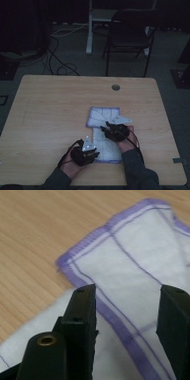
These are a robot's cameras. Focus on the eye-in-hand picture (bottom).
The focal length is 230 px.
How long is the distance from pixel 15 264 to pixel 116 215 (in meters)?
0.106

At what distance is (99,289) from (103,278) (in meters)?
0.013

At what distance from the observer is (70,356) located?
0.248ft

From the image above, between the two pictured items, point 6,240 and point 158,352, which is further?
point 6,240

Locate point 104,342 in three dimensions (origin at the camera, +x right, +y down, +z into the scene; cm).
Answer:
(0.6, 3.6, 14.3)

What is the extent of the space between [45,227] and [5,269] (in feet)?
0.192

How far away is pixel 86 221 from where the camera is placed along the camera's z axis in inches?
8.87

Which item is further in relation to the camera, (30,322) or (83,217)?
(83,217)

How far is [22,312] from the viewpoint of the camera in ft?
0.535

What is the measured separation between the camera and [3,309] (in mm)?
165

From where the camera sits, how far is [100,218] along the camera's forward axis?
0.226 metres

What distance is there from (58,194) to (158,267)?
14.3 cm

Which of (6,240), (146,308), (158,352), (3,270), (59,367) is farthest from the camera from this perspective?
(6,240)

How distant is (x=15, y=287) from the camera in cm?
17.7

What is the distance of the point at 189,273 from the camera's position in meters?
0.179

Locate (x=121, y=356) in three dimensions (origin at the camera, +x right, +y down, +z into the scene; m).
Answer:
(0.016, 0.043, 0.136)

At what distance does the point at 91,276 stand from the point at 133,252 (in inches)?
1.72

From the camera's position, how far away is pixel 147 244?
0.200 metres

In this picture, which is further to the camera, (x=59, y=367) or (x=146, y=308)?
(x=146, y=308)

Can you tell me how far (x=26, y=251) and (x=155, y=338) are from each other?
0.424 ft

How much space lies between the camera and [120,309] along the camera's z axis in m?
0.157

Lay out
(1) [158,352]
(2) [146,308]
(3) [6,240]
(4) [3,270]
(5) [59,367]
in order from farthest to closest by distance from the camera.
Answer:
(3) [6,240], (4) [3,270], (2) [146,308], (1) [158,352], (5) [59,367]

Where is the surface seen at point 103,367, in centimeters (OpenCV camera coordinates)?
(0.5, 4.9, 13.4)
